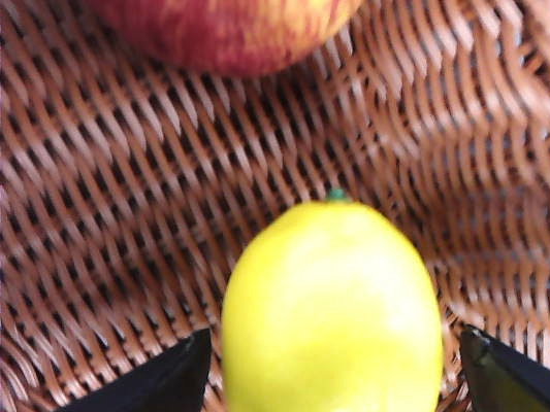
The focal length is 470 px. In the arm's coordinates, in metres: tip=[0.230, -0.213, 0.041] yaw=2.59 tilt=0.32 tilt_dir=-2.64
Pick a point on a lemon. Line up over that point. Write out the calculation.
Lemon: at (333, 347)
Where the gripper would land: (337, 342)
Error right in the image ≈ -0.005 m
Error up in the image ≈ 0.005 m
Image right, in the arm's axes = (cos(yaw), sin(yaw)) = (cos(2.59), sin(2.59)) = (-0.852, 0.524)
Image up, in the arm's axes = (-sin(yaw), cos(yaw)) = (-0.524, -0.852)
Move = error right × image right + error up × image up = -0.005 × (-0.852, 0.524) + 0.005 × (-0.524, -0.852) = (0.002, -0.007) m
New position = tip + move = (0.230, -0.213) + (0.002, -0.007) = (0.232, -0.220) m
Distance to move = √(0.002² + (-0.007)²) = 0.007 m
Already lined up (within 0.02 m)? 0.007 < 0.02, so yes
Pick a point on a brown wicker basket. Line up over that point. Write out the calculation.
Brown wicker basket: at (459, 115)
Where the gripper would land: (337, 342)
Error right in the image ≈ 0.034 m
Error up in the image ≈ 0.063 m
Image right, in the arm's axes = (cos(yaw), sin(yaw)) = (cos(2.59), sin(2.59)) = (-0.852, 0.524)
Image up, in the arm's axes = (-sin(yaw), cos(yaw)) = (-0.524, -0.852)
Move = error right × image right + error up × image up = 0.034 × (-0.852, 0.524) + 0.063 × (-0.524, -0.852) = (-0.062, -0.036) m
New position = tip + move = (0.230, -0.213) + (-0.062, -0.036) = (0.168, -0.249) m
Distance to move = √((-0.062)² + (-0.036)²) = 0.072 m
Already lined up (within 0.02 m)? 0.072 ≥ 0.02, so no
